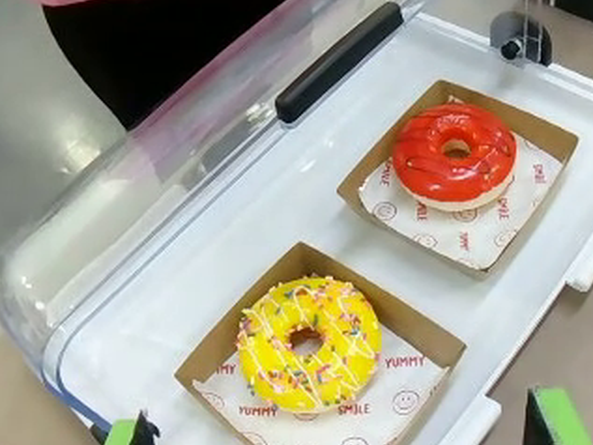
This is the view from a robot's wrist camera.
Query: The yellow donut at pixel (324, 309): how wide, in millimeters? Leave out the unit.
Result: 90
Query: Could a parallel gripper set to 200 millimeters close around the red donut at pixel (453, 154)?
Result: yep
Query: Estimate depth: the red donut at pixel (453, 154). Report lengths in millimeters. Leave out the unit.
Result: 504
